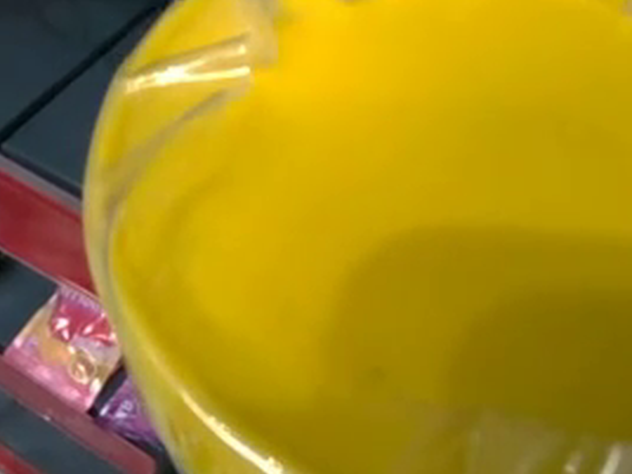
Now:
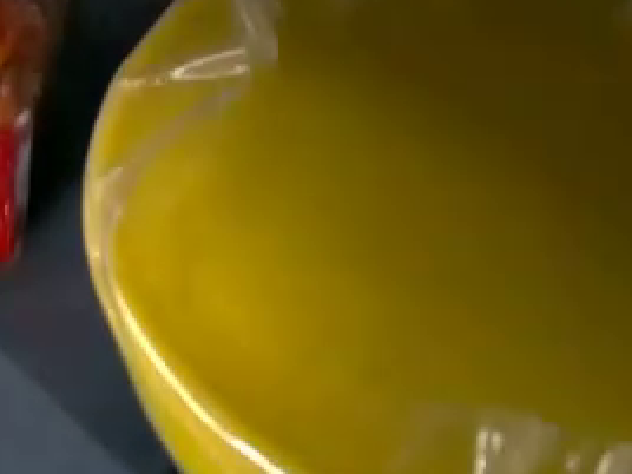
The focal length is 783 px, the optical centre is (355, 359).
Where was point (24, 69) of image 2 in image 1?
out of view
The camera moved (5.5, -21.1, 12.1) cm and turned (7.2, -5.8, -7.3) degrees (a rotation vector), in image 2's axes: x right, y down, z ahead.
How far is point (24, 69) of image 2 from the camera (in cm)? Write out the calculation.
In image 1: out of view, so can't triangulate
Estimated depth ≈ 36.7 cm
